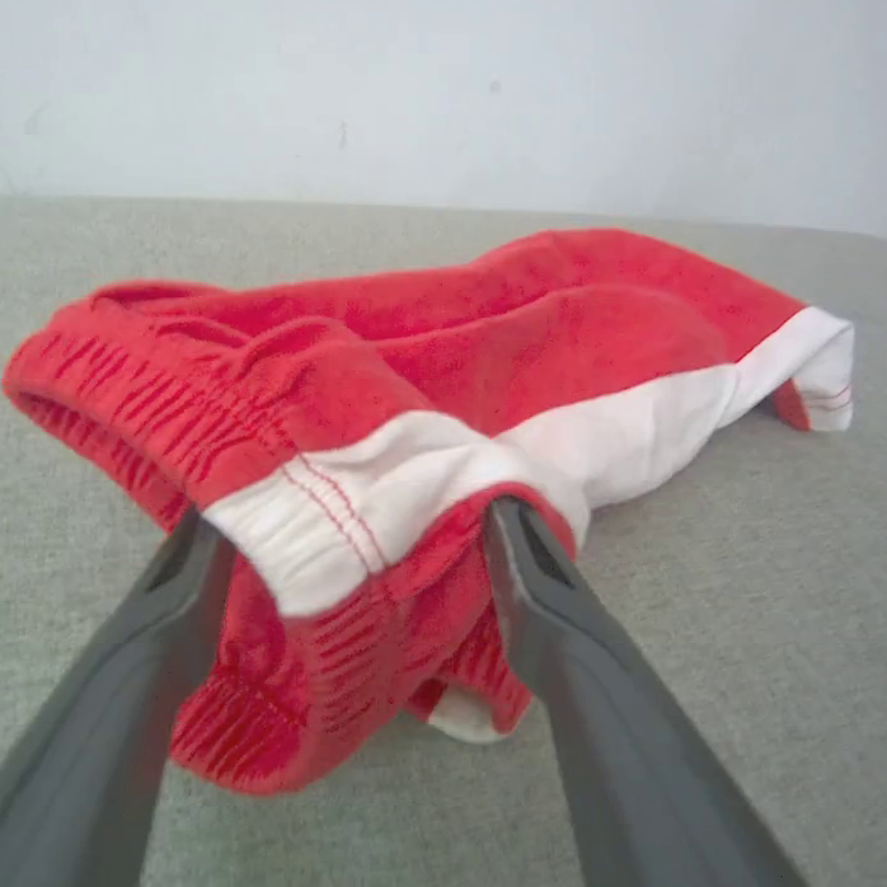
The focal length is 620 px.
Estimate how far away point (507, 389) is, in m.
0.186
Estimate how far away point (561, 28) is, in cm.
48.8
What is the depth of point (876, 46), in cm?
55.7
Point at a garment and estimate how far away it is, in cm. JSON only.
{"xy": [328, 408], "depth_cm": 10.5}
